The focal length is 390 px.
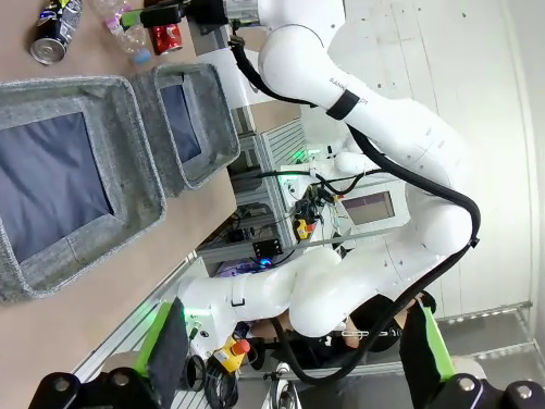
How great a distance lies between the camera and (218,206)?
3.066ft

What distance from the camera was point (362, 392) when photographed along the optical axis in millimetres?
3048

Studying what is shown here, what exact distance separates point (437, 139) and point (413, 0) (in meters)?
2.83

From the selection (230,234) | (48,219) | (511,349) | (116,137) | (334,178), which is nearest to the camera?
(48,219)

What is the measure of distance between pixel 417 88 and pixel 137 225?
2931 millimetres

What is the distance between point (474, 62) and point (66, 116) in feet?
10.36

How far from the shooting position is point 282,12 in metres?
0.53

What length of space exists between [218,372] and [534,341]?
3370 millimetres

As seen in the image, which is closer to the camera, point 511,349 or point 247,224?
point 247,224

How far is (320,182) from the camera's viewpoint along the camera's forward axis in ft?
7.07

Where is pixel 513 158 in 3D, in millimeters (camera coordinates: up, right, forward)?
(404, 2055, 2925)

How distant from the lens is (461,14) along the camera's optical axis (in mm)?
2677

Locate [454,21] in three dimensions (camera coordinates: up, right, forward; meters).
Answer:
(1.481, 1.453, 2.714)

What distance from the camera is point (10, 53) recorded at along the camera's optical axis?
0.41 meters

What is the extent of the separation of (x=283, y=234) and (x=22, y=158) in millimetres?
1634

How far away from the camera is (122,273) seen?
574mm

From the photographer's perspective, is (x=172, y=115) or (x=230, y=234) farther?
(x=230, y=234)

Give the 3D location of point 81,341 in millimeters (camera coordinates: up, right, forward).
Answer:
(-181, -256, 463)

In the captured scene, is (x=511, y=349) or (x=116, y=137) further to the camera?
(x=511, y=349)

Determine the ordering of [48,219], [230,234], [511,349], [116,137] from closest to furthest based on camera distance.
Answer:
1. [48,219]
2. [116,137]
3. [230,234]
4. [511,349]

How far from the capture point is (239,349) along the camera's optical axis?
101.9cm

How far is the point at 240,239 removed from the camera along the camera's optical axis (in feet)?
6.95

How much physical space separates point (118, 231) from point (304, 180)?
155.4cm
